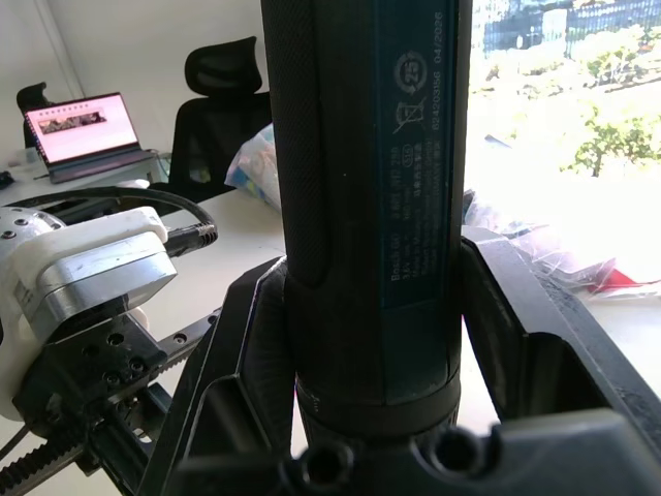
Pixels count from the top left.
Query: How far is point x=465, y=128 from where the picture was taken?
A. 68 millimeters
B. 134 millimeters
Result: A. 68 millimeters
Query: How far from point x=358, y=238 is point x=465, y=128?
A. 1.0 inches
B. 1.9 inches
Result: A. 1.0 inches
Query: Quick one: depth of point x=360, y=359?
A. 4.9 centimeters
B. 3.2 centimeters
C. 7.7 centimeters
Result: C. 7.7 centimeters
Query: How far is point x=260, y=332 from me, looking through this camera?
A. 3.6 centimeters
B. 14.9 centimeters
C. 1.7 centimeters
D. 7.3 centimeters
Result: D. 7.3 centimeters
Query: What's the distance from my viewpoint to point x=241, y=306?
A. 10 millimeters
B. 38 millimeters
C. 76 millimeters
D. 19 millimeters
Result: C. 76 millimeters
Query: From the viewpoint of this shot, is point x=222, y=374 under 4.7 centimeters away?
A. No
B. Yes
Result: A. No
